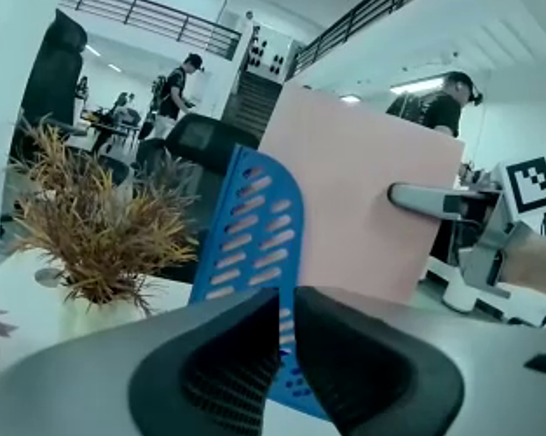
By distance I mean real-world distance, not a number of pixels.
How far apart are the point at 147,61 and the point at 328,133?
610.7 cm

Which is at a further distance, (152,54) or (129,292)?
(152,54)

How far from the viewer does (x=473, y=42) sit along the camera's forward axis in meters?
1.853

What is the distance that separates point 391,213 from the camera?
282mm

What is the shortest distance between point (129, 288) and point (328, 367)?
0.256m

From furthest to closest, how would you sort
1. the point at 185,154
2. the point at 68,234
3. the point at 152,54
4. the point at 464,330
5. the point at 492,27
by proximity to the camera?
the point at 152,54
the point at 492,27
the point at 185,154
the point at 68,234
the point at 464,330

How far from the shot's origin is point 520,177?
0.677 ft

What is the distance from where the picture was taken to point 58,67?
3.173 feet

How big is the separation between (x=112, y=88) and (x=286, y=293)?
6272mm

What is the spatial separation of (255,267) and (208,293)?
0.074 m

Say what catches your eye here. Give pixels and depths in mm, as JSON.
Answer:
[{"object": "pink box", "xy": [349, 213], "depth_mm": 287}, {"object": "holder", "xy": [253, 241], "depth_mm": 303}]

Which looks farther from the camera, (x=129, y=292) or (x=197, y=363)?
(x=129, y=292)

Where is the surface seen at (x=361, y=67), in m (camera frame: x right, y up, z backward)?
(1.302, 2.147, -3.270)

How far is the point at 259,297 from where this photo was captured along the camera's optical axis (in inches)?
4.08

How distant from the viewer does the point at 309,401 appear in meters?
0.319

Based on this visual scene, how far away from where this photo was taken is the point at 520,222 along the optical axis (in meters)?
0.207

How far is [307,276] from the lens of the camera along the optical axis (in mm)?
298

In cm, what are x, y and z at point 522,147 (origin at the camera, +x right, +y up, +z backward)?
(240.9, 56.6, -189.3)
